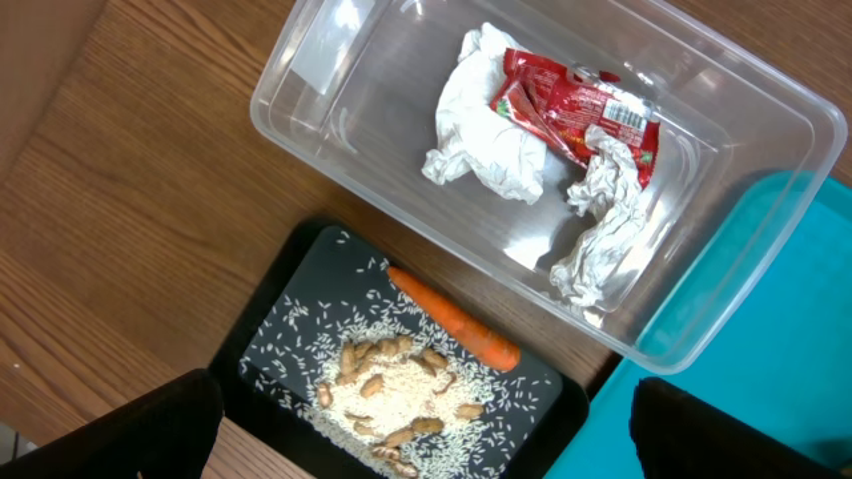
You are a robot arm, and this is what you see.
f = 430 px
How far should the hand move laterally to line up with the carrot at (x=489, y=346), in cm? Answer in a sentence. I need to move sideways to line up with the carrot, and the move is 4.9 centimetres to the right.
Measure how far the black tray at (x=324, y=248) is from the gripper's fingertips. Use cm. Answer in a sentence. Right now, the black tray is 29.2 centimetres from the gripper tips.
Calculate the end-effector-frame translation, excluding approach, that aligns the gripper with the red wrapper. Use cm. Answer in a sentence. Centering the claw on the red wrapper means moving it 9.3 centimetres to the right and 2.7 centimetres up.
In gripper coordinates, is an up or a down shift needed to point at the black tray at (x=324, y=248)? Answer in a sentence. For pointing at the black tray at (x=324, y=248), the required vertical shift in the end effector's frame is down.
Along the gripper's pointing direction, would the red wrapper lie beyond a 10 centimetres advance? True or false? true
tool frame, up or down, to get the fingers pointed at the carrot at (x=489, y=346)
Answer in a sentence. In the tool frame, pointing straight at the carrot at (x=489, y=346) requires the gripper to move down.
